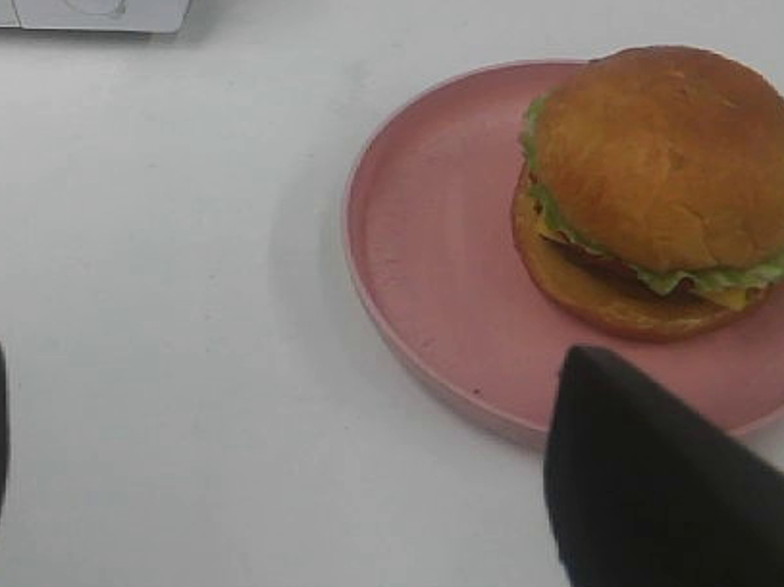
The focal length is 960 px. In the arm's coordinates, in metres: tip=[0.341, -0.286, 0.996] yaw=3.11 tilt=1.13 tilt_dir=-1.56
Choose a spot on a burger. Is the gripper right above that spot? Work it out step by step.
Burger: pixel (665, 203)
Going straight down, the gripper lands: below the image
Offset right in the image ≈ 0.122 m
Offset up in the image ≈ 0.158 m
Image right, in the arm's axes = (cos(yaw), sin(yaw)) = (cos(3.11), sin(3.11)) = (-1.000, 0.032)
Image up, in the arm's axes = (-sin(yaw), cos(yaw)) = (-0.032, -1.000)
Move = offset right × image right + offset up × image up = 0.122 × (-1.000, 0.032) + 0.158 × (-0.032, -1.000) = (-0.127, -0.154) m
Target = tip + move = (0.341, -0.286) + (-0.127, -0.154) = (0.214, -0.440) m
Length of the move = √((-0.127)² + (-0.154)²) = 0.200 m
Lined up (within 0.02 m)? 0.200 ≥ 0.02, so no
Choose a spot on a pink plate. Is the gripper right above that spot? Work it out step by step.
Pink plate: pixel (451, 299)
Going straight down, the gripper lands: below the image
Offset right in the image ≈ 0.056 m
Offset up in the image ≈ 0.181 m
Image right, in the arm's axes = (cos(yaw), sin(yaw)) = (cos(3.11), sin(3.11)) = (-1.000, 0.032)
Image up, in the arm's axes = (-sin(yaw), cos(yaw)) = (-0.032, -1.000)
Move = offset right × image right + offset up × image up = 0.056 × (-1.000, 0.032) + 0.181 × (-0.032, -1.000) = (-0.062, -0.179) m
Target = tip + move = (0.341, -0.286) + (-0.062, -0.179) = (0.279, -0.465) m
Length of the move = √((-0.062)² + (-0.179)²) = 0.189 m
Lined up (within 0.02 m)? 0.189 ≥ 0.02, so no
